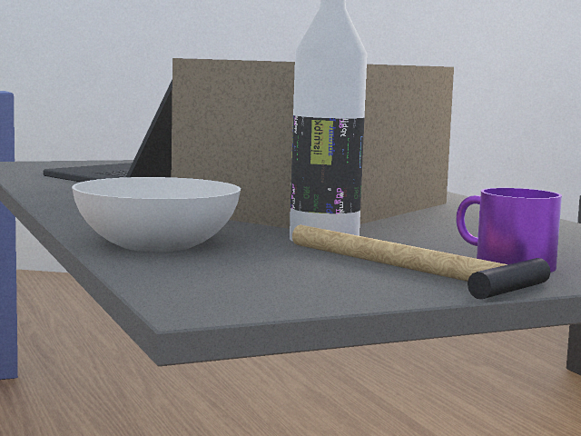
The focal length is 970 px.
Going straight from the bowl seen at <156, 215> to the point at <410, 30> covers 129 in.
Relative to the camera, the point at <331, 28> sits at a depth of 45 in.
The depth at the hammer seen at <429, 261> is 40 in.
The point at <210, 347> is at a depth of 32 in.
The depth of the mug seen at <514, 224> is 41 in.
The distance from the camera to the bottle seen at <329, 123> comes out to 45 in.
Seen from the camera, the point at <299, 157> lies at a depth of 46 in.
